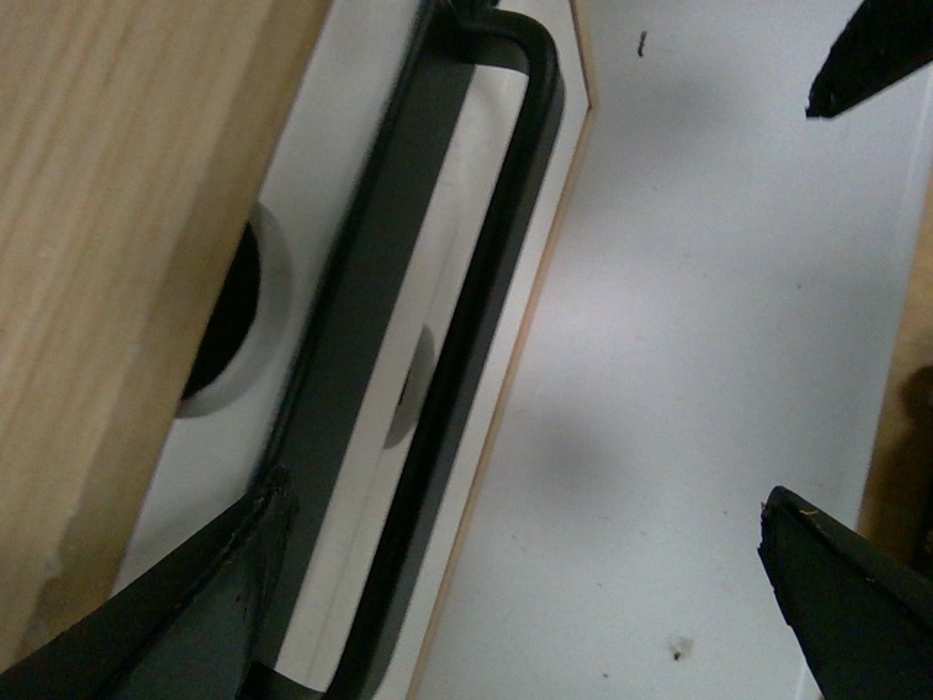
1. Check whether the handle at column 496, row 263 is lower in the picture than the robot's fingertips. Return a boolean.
false
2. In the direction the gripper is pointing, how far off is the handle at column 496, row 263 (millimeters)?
42 millimeters
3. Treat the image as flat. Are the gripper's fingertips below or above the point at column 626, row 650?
above
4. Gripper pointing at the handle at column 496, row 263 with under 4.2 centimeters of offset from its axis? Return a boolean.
true
